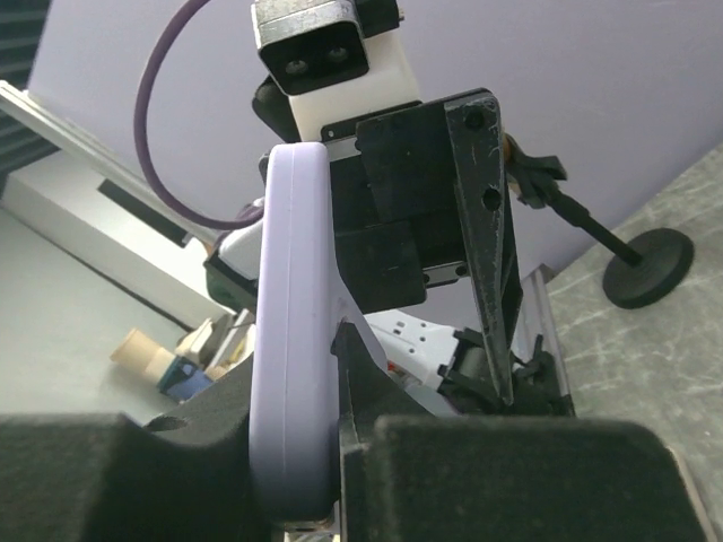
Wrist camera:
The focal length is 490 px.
**Question:** Tell which is farther away: the lilac case at column 293, row 282 or pixel column 616, row 283.
**Answer:** Pixel column 616, row 283

**Question:** Tell which is farther away: pixel column 367, row 360 or pixel column 532, row 392.
**Answer:** Pixel column 532, row 392

**Question:** Tell which is farther away: pixel column 105, row 372 or pixel column 722, row 349.
**Answer:** Pixel column 105, row 372

**Question:** Tell which is farther away: pixel column 388, row 215 or pixel column 463, row 192.
**Answer:** Pixel column 388, row 215

**Question:** Could you work out the distance between pixel column 463, row 192 and the lilac case at column 293, row 282 in inches?
**Answer:** 5.6 in

**Question:** Can you measure pixel column 367, row 360 to pixel column 532, row 392 in inches?
**Answer:** 21.3 in

**Question:** Please determine how far apart pixel column 616, row 283 and pixel column 722, row 349 are. I need it in inches.
**Answer:** 6.5 in

